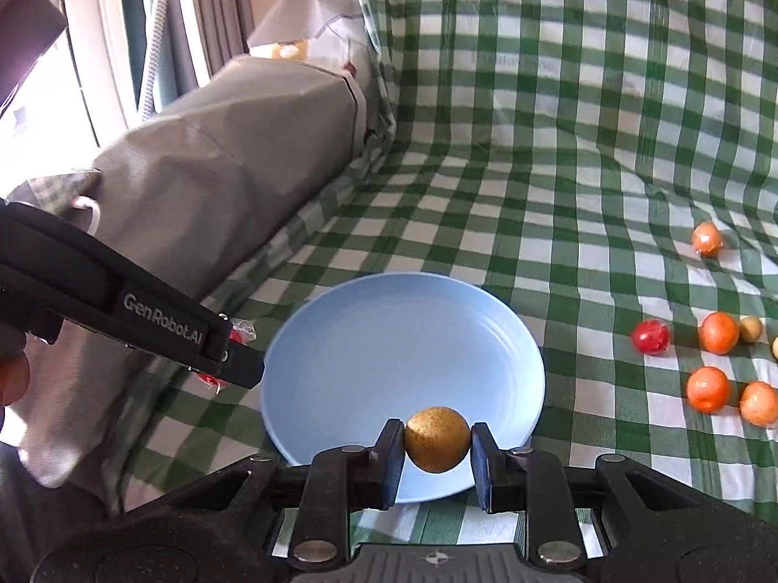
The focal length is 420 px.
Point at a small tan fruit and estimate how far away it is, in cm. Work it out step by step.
Pixel: (437, 433)
Endpoints: (437, 406), (437, 472)
Apparent size = 472 - 406 = 66 px
Actual size ≈ 2.1 cm
Distance from the camera = focal length · actual size / apparent size = 420 · 2.1 / 66 = 13.4 cm
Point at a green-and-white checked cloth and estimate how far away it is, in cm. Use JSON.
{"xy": [579, 114], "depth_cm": 49.2}
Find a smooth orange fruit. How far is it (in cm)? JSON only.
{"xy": [708, 389], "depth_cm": 26.0}
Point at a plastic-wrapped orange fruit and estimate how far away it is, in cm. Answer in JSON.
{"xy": [705, 237], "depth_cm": 38.6}
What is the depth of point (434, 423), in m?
0.13
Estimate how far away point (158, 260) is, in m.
0.26
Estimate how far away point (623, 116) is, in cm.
47.1
